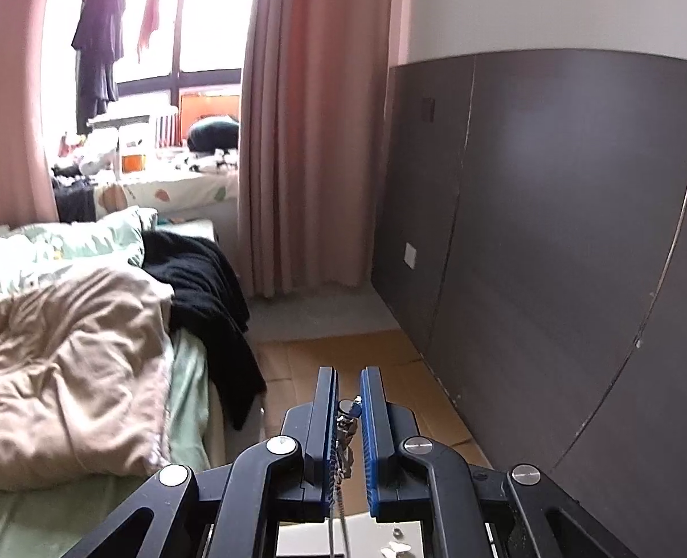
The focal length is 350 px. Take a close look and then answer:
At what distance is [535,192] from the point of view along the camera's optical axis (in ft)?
2.524

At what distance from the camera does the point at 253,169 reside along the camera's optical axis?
145.0 cm

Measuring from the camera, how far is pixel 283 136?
4.653 ft

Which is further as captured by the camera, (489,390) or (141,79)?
(141,79)

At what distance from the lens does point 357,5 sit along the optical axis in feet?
4.006

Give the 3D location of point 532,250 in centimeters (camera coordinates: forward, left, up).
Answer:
(80.4, -48.4, 7.6)

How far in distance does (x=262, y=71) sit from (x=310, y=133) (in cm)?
35.9

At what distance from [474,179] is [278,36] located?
3.280ft

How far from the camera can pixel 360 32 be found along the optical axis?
50.62 inches

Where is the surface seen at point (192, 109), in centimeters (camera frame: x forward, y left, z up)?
(199.8, 101.0, 114.3)

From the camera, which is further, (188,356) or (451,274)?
(451,274)

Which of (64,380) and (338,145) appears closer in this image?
(64,380)

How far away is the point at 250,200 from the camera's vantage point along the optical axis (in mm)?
1515

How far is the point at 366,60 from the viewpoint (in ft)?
4.413

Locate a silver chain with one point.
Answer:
(343, 432)

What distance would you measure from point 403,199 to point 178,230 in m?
0.990

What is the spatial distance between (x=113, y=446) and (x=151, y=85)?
247.1 centimetres

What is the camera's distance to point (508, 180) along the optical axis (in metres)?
0.864
